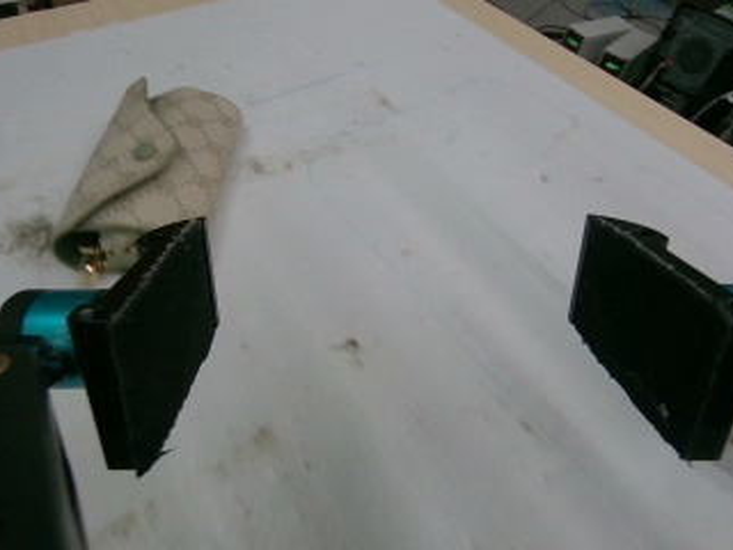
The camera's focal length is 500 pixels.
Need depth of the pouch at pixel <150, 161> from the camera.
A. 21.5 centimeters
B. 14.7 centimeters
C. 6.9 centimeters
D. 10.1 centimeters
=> A.
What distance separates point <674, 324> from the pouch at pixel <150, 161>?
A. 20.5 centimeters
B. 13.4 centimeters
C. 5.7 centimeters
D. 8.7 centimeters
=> A.
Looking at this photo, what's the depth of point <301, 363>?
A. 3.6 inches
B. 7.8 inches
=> B.
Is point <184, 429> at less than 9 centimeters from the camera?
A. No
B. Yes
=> A.
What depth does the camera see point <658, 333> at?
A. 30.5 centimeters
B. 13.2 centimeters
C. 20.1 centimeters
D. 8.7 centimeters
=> D.
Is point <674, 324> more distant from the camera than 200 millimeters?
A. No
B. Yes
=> A.
